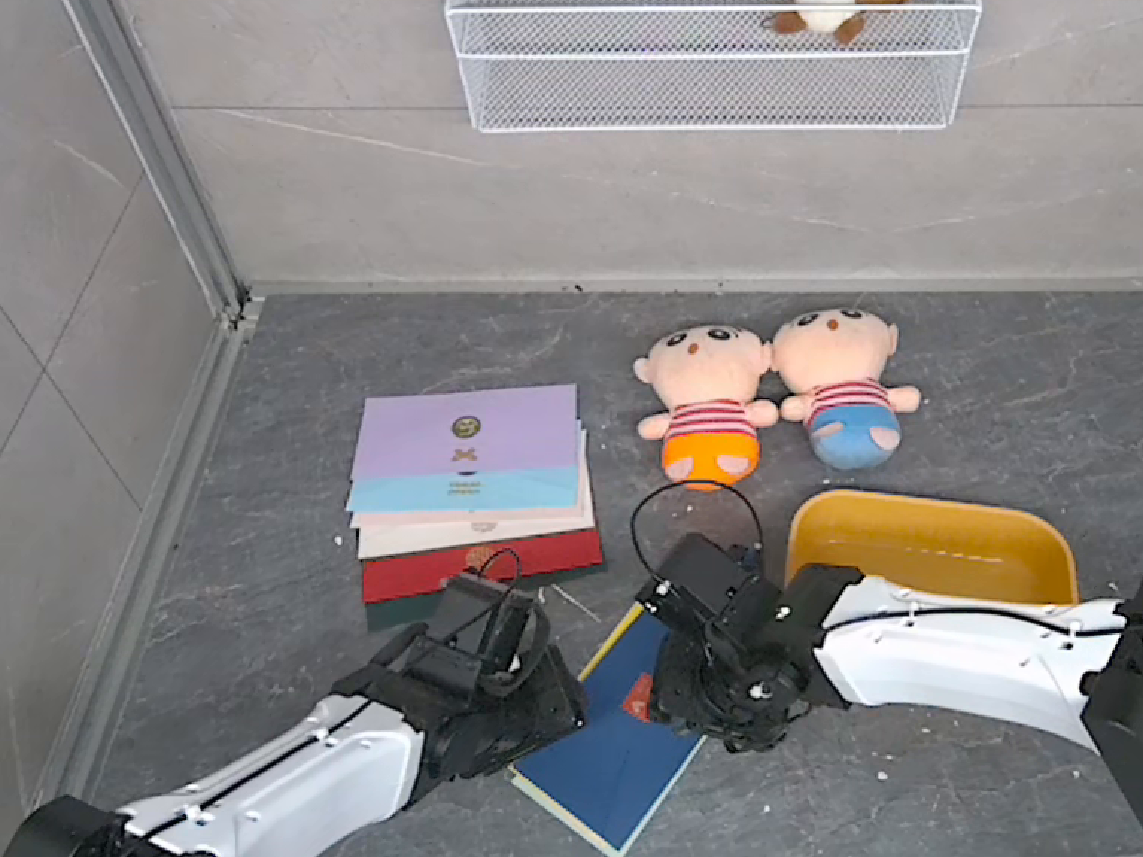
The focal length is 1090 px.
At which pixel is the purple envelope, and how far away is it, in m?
(492, 425), 1.104 m
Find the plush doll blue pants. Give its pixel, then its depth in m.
(835, 361), 1.067 m
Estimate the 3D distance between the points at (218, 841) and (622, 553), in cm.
56.2
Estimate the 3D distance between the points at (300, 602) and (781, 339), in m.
0.519
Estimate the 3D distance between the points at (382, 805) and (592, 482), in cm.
47.2
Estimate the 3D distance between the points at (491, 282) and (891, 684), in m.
0.783
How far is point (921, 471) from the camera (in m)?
1.074
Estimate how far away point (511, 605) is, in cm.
73.2
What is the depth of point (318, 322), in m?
1.212
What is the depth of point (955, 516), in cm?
97.0
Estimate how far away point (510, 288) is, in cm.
124.7
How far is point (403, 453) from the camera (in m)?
1.078
